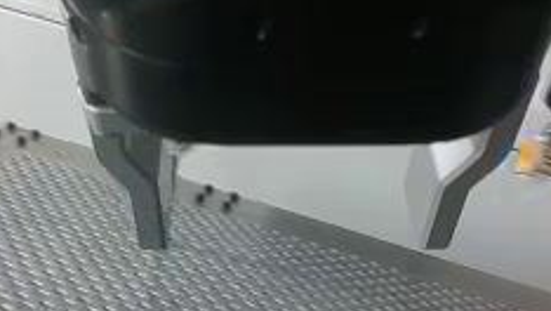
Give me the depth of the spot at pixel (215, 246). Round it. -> Approximately 0.66 meters
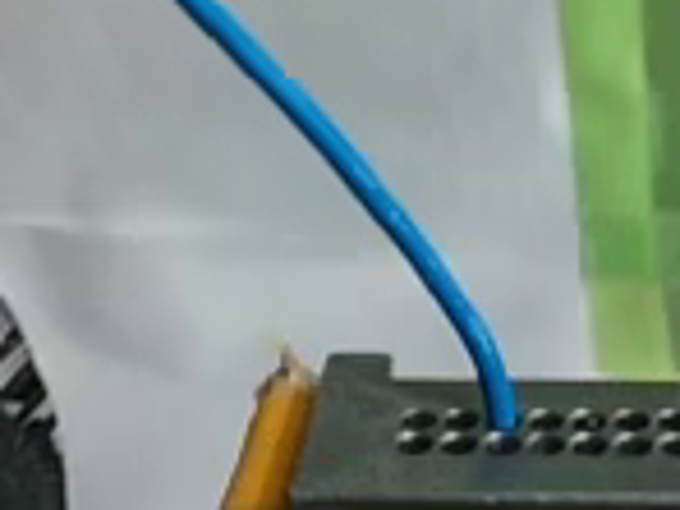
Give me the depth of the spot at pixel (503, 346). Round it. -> Approximately 0.46 meters
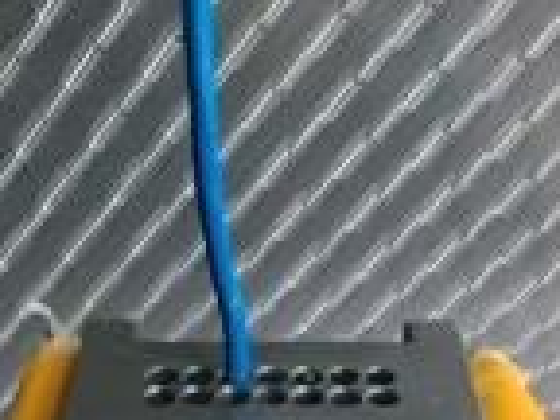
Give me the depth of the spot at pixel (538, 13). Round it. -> Approximately 0.27 meters
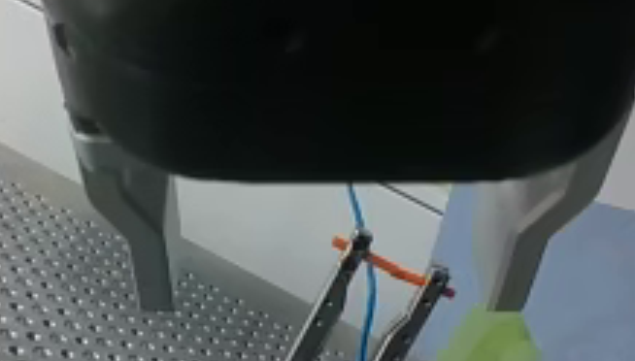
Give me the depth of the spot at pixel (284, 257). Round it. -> Approximately 1.10 meters
